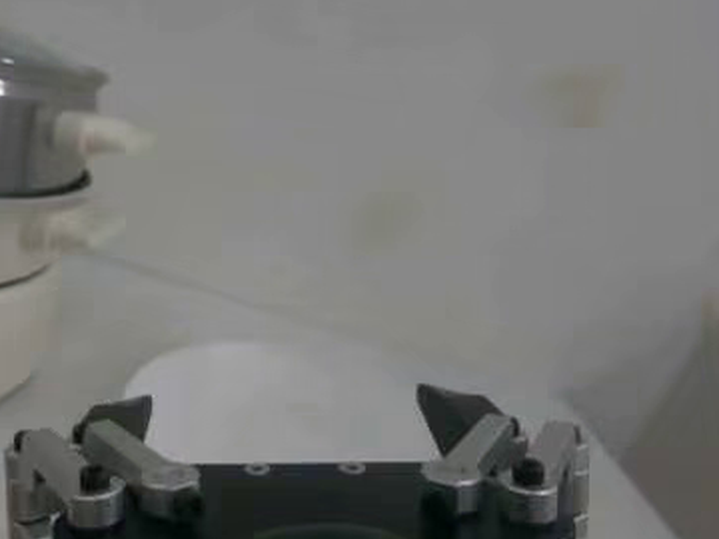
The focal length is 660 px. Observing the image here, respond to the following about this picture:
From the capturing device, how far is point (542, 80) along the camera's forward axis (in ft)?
2.41

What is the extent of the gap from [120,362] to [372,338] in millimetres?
329

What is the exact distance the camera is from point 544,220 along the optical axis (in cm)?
76.5

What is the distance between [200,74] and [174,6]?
0.08 metres

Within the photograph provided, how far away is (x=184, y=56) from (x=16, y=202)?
41.5cm

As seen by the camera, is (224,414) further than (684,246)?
No

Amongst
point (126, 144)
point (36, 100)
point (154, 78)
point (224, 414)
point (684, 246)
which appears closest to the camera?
point (36, 100)

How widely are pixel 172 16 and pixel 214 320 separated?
33.7cm

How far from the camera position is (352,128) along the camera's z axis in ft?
2.39

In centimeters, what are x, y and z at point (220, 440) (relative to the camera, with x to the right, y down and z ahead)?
(-9.7, 11.8, 45.1)

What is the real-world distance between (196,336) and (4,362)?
23.4 cm

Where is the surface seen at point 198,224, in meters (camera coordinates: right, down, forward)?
(-0.185, -0.051, 0.734)

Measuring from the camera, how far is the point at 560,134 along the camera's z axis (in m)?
0.75

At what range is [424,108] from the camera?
2.395 feet

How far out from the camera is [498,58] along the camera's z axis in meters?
0.73

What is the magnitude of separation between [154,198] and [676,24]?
0.59m

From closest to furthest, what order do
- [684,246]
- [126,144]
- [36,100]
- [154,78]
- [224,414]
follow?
[36,100], [126,144], [224,414], [154,78], [684,246]

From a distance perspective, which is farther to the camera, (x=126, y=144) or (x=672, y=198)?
(x=672, y=198)

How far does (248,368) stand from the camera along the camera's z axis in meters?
0.55

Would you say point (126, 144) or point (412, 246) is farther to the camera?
point (412, 246)

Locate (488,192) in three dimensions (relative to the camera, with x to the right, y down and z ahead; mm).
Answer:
(138, -85, 754)

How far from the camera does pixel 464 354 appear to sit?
789 millimetres

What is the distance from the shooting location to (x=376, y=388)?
2.081ft
